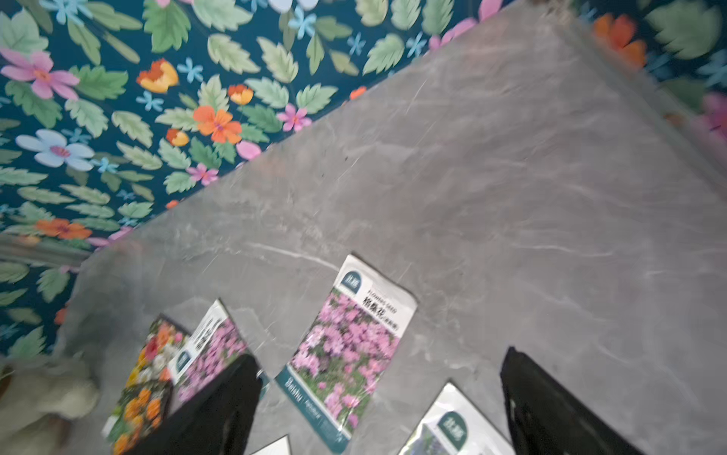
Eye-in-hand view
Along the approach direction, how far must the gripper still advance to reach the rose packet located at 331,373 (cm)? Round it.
roughly 13 centimeters
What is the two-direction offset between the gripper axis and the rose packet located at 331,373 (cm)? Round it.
left 5 centimeters, then down 19 centimeters
